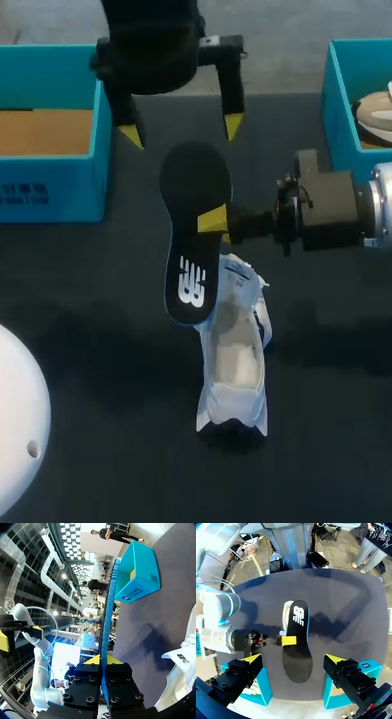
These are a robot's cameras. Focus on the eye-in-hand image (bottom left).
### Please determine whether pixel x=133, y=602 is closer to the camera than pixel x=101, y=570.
yes

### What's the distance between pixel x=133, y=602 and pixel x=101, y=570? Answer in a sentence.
Measured point to point, pixel x=133, y=602 and pixel x=101, y=570 are 23.3 feet apart.

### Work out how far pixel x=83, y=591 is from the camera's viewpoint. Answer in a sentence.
The z-distance from the camera to pixel x=83, y=591 is 25.3 feet.

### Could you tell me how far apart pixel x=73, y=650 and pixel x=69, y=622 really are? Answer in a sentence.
The real-world distance between pixel x=73, y=650 and pixel x=69, y=622 is approximately 20.6 feet.

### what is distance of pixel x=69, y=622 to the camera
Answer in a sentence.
From the viewpoint of this photo, pixel x=69, y=622 is 25.2 feet away.

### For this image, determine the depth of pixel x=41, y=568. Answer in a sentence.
The camera is separated from pixel x=41, y=568 by 13.2 feet.

